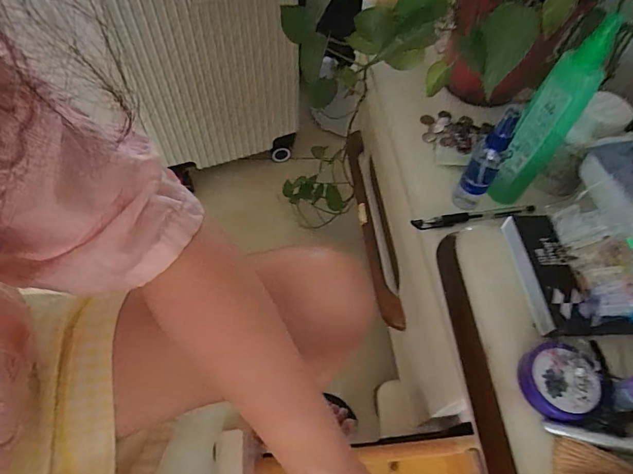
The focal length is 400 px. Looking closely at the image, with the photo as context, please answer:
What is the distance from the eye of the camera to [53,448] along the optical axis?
0.347 metres

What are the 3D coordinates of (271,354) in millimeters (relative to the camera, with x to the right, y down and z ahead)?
(-30, 79, 270)

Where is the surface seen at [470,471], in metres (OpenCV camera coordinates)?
(0.180, 0.275, 0.470)

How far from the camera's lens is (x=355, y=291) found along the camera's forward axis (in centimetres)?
34.1

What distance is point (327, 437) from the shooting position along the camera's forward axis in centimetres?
25.1

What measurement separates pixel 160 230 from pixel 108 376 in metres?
0.170

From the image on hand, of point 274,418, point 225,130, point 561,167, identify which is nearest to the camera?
point 274,418

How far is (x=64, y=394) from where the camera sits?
34.1 cm

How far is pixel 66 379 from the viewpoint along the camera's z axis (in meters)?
0.342

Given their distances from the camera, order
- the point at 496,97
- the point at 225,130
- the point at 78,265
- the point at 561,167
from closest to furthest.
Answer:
the point at 78,265, the point at 561,167, the point at 496,97, the point at 225,130

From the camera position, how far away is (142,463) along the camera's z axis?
0.450 m

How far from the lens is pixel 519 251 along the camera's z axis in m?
0.348

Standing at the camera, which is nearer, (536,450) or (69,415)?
(536,450)

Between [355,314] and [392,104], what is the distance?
0.377 m

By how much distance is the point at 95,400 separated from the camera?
1.143ft

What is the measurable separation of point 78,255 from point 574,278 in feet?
1.160

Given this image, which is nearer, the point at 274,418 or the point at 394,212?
the point at 274,418

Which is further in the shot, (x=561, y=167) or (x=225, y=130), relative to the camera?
(x=225, y=130)

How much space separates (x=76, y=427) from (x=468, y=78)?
21.48 inches

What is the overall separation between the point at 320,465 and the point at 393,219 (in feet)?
1.120

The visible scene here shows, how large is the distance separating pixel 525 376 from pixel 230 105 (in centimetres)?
77.7

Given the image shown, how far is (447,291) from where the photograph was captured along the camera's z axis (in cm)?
41.0

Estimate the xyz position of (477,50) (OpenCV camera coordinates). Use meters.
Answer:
(0.176, -0.203, 0.438)
